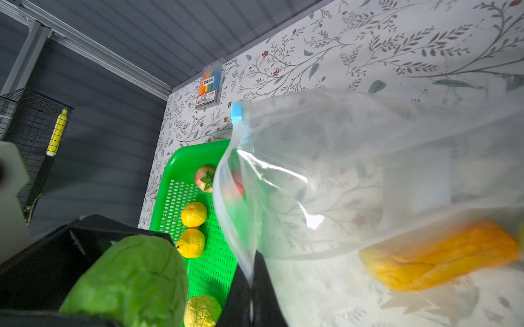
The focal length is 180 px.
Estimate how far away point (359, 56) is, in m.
0.303
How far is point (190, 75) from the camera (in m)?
0.720
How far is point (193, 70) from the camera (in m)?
0.689
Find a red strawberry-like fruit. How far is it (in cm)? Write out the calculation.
Location: (204, 178)
Edge pixels: (202, 190), (206, 165)
Size in pixels = sqrt((206 - 202)**2 + (190 - 165)**2) = 25 px
Actual size ~ 5.1 cm
Distance from the camera = focal length * actual size / size in pixels = 180 * 5.1 / 25 = 36.7 cm
